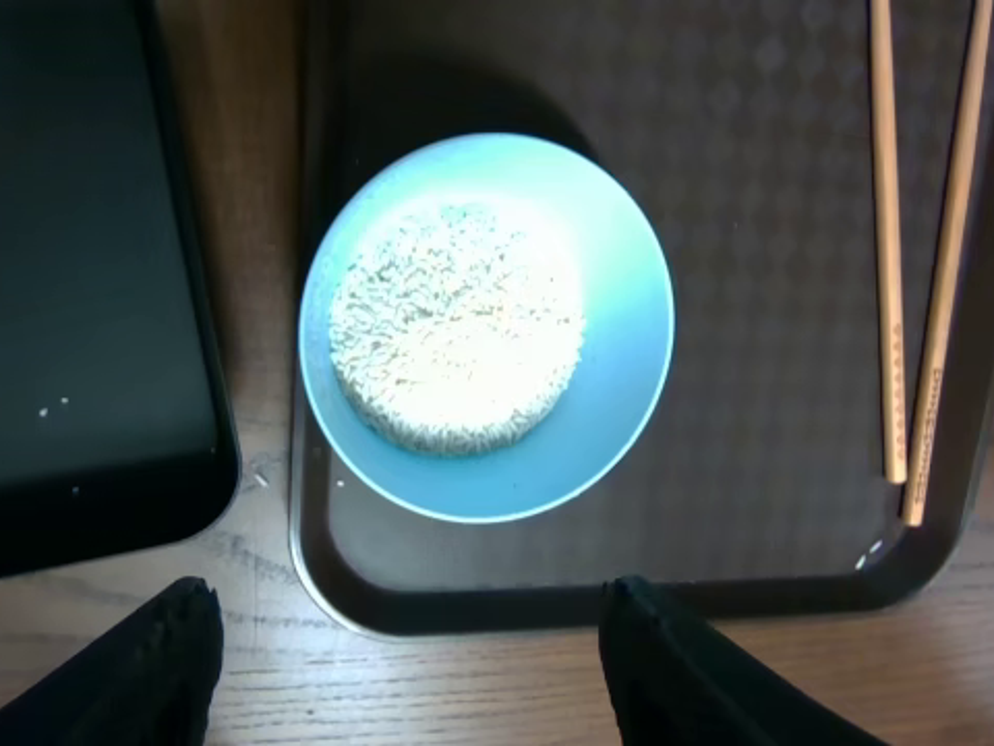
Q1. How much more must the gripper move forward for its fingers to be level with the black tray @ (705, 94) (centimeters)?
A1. 20.9cm

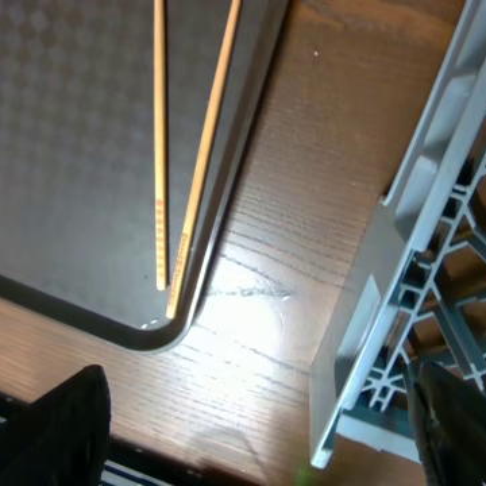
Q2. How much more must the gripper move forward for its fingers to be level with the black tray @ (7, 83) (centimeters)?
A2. 27.1cm

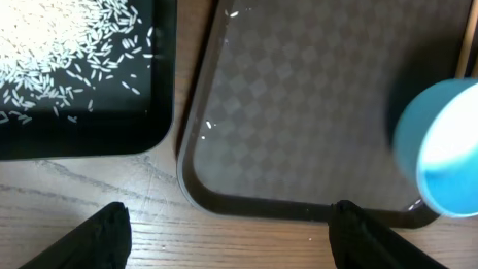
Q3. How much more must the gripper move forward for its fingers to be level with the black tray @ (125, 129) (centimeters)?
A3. 13.1cm

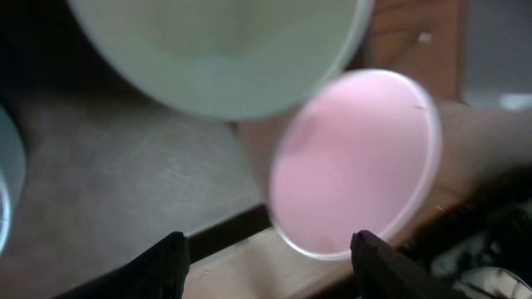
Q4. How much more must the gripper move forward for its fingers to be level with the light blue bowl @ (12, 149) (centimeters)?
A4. 3.7cm

